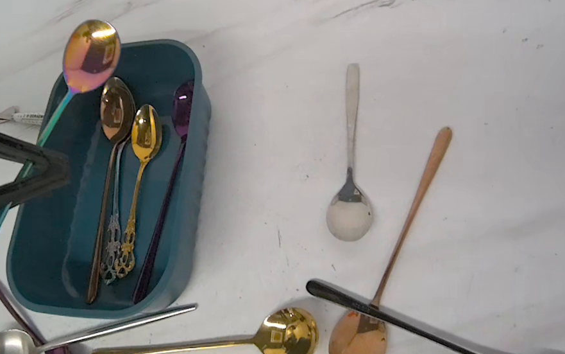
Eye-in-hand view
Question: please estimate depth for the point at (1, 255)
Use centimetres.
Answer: roughly 43.8cm

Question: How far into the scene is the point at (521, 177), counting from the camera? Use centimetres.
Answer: roughly 36.5cm

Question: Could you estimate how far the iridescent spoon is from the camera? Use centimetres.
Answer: roughly 32.0cm

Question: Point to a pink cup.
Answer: I'd need a view that shows the pink cup, and this one doesn't.

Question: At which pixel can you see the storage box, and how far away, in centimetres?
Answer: (41, 248), 38.6cm

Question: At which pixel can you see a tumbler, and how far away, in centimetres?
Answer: This photo doesn't show any tumbler.

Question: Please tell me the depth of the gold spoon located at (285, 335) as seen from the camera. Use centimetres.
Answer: roughly 33.4cm

